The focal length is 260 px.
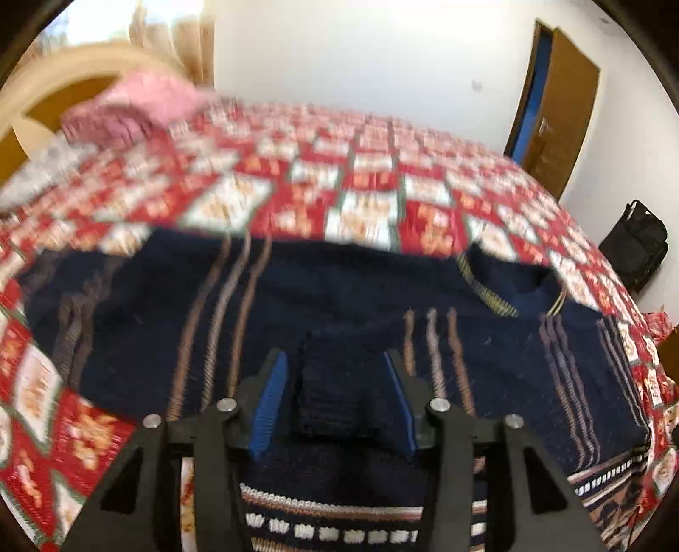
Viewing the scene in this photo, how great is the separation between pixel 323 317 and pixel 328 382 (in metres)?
0.054

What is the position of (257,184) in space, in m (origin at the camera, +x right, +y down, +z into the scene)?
(-0.108, -0.152, 0.346)

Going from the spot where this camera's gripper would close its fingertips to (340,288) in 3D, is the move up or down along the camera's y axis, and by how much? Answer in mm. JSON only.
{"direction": "up", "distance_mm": 35}

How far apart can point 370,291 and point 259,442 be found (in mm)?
150

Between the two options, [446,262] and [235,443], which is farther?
[446,262]

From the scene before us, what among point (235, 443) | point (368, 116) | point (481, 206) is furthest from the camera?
point (368, 116)

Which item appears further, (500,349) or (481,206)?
(481,206)

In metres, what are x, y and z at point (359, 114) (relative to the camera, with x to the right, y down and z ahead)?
(0.131, -0.824, 1.022)

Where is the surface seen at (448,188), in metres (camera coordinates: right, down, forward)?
(0.210, -0.182, 0.410)

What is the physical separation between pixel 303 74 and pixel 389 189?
176.5cm

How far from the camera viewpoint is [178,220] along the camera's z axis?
0.262 m

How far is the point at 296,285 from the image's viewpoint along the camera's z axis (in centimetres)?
20.2

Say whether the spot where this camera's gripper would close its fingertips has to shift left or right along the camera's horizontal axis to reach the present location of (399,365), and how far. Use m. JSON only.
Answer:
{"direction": "right", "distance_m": 0.027}

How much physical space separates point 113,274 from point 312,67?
1.996m

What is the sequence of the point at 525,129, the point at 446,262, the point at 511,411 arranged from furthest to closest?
1. the point at 525,129
2. the point at 446,262
3. the point at 511,411

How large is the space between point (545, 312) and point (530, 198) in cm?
53.0

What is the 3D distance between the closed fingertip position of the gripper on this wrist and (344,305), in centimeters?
6.5

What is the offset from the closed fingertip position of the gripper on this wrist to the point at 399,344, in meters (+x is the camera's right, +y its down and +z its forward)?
(0.044, 0.001, 0.033)

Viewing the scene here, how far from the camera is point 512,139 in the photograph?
1575 mm

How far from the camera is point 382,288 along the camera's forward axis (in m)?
0.205

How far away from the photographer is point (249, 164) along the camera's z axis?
397mm

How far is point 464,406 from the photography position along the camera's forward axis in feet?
0.444

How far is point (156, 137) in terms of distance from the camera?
1.795 feet

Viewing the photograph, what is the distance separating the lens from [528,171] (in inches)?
61.65

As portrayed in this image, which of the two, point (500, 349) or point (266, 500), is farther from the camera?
point (500, 349)

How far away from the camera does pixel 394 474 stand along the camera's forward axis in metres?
0.112

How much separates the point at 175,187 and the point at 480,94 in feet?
7.495
